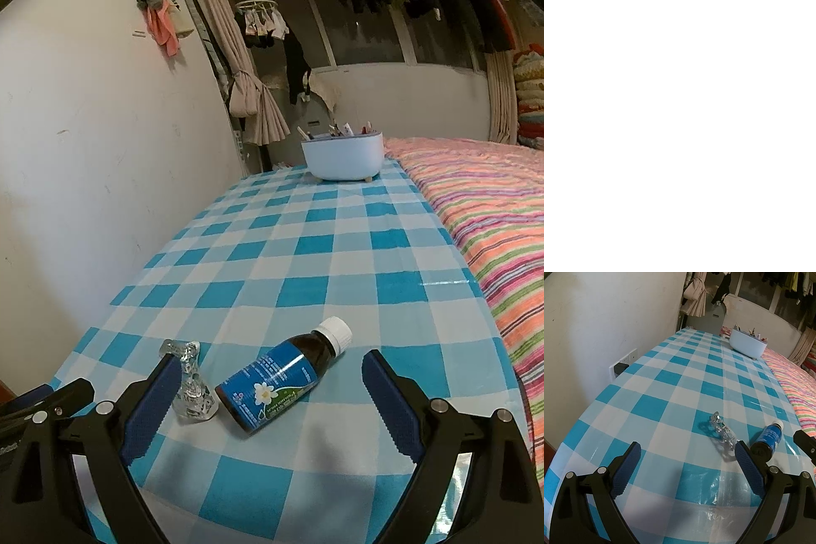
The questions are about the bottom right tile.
> depth of the white tub at [748, 343]
The range from the camera to the white tub at [748, 343] is 522 mm.
> depth of the blue checked tablecloth at [678, 389]
The range from the camera to the blue checked tablecloth at [678, 389] is 290 mm.
> depth of the point at [745, 432]
The range from the camera to the point at [745, 432] is 229 mm.
> depth of the point at [670, 408]
The range from the camera to the point at [670, 408] is 245 mm.
> depth of the dark medicine bottle at [768, 439]
The range from the camera to the dark medicine bottle at [768, 439] is 169 mm.
